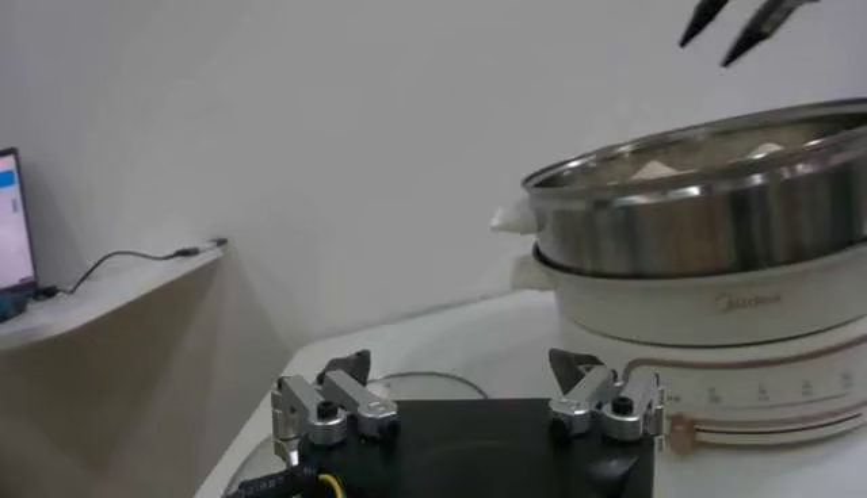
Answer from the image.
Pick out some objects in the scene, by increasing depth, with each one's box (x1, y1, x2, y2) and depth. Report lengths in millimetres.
stainless steel steamer pot: [523, 99, 867, 279], 270 mm
white electric cooker: [513, 246, 867, 452], 299 mm
white wall shelf: [0, 249, 222, 352], 568 mm
black usb cable: [33, 238, 228, 300], 667 mm
laptop: [0, 149, 37, 295], 720 mm

